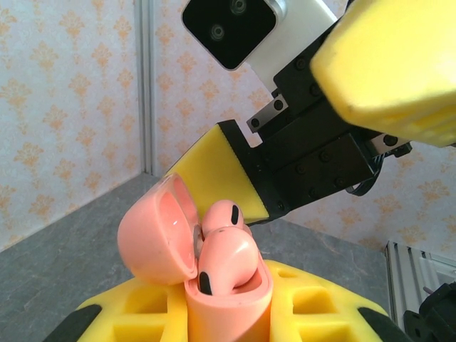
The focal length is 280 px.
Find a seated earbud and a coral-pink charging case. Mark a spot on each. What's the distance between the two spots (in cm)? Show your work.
Seated earbud: at (229, 256), depth ≈ 6.3 cm
Coral-pink charging case: at (157, 227), depth ≈ 5.5 cm
Offset across the image ≈ 1.6 cm
Depth offset = 6.3 − 5.5 = 0.8 cm
Total distance = √(offset across the image² + depth offset²) = √(1.6² + 0.8²) = 1.8 cm
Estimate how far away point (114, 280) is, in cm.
50.6
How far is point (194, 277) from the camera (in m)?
0.061
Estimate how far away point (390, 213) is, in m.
0.659
